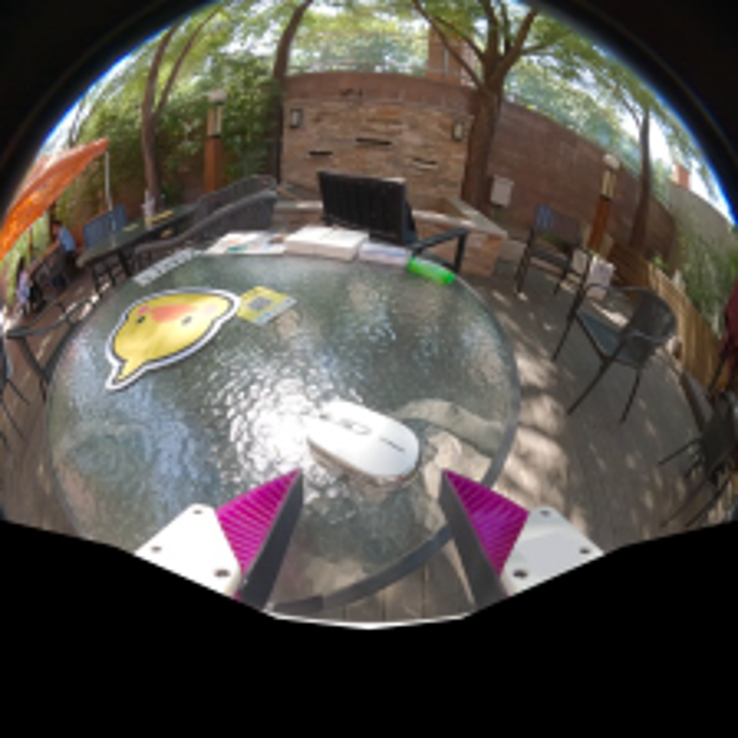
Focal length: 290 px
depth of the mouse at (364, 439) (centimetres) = 23.0
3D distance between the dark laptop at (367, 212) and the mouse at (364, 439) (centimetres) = 101.5
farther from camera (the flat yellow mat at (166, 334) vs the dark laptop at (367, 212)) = dark laptop
